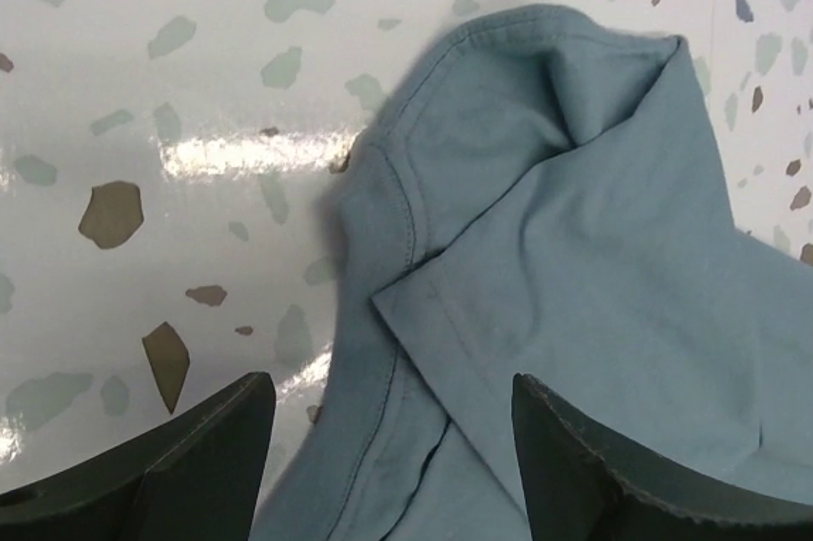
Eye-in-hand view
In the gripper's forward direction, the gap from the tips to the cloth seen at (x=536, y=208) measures 8.5 centimetres.
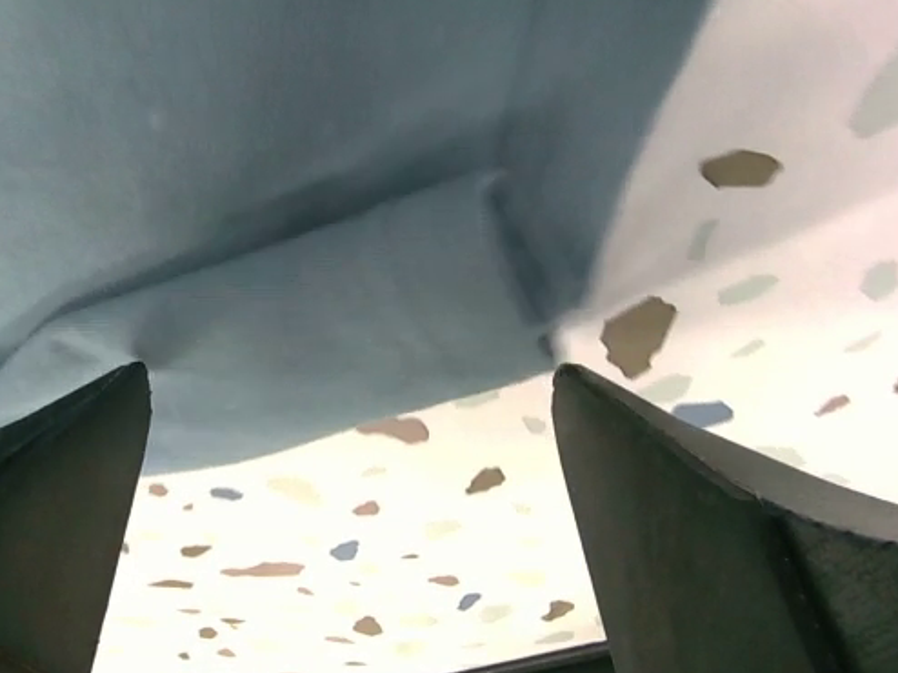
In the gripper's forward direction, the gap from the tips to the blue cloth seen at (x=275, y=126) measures 1.7 centimetres.
